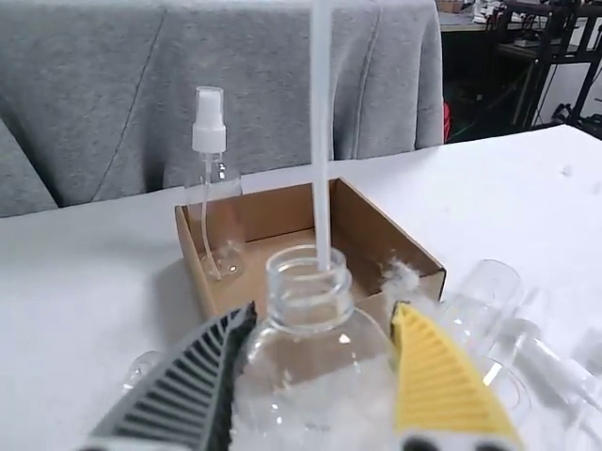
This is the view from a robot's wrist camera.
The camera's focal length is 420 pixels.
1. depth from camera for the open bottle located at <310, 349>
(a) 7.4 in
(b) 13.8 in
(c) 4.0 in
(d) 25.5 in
(c) 4.0 in
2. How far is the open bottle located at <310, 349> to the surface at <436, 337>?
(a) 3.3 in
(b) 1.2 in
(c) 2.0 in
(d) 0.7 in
(b) 1.2 in
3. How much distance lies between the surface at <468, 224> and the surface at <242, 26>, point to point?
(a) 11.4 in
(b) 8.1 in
(a) 11.4 in
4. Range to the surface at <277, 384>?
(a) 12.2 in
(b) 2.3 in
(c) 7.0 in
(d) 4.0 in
(d) 4.0 in
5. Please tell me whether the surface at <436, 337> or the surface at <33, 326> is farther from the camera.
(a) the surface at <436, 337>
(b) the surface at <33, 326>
(b) the surface at <33, 326>
